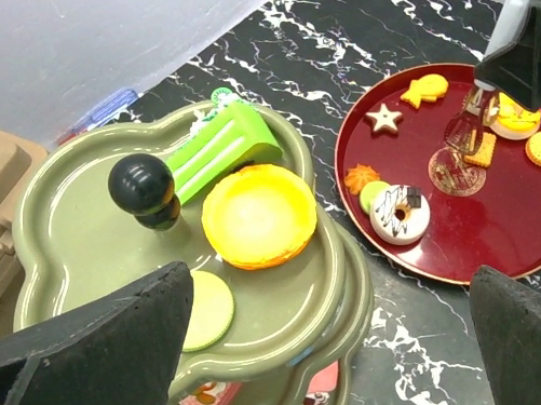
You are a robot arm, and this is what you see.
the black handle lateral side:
Left.
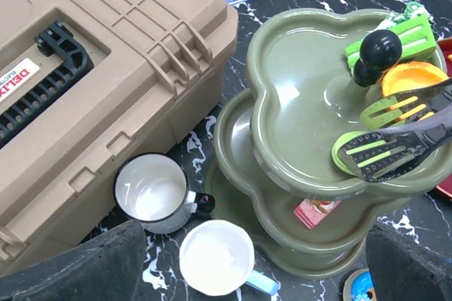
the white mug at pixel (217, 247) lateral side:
Left.
